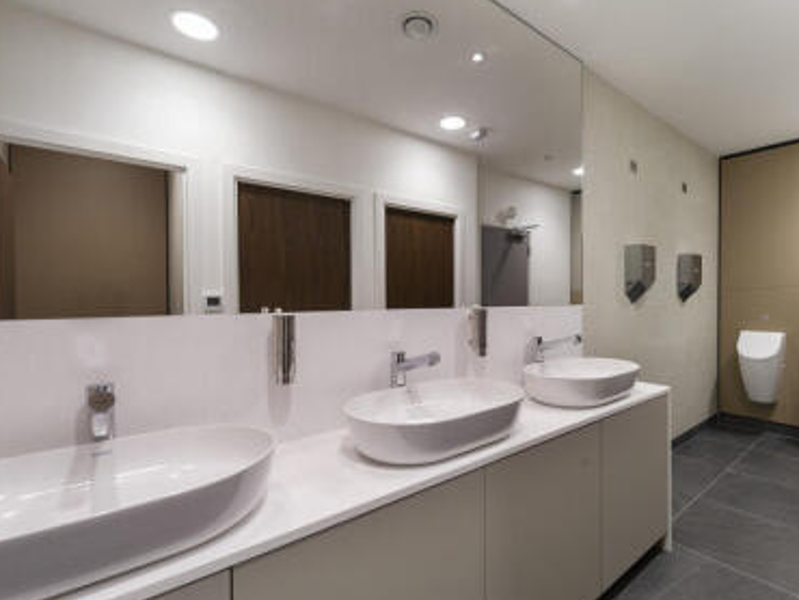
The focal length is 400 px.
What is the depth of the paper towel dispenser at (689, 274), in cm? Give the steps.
Edges: (684, 253), (684, 303)
Physical size ≈ 40.7 cm
Apparent size = 303 - 253 = 50 px
Depth = focal length * physical size / apparent size = 400 * 40.7 / 50 = 325.6 cm
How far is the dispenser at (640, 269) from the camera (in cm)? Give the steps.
Edges: (636, 243), (636, 302)
Physical size ≈ 39.1 cm
Apparent size = 302 - 243 = 59 px
Depth = focal length * physical size / apparent size = 400 * 39.1 / 59 = 265.1 cm
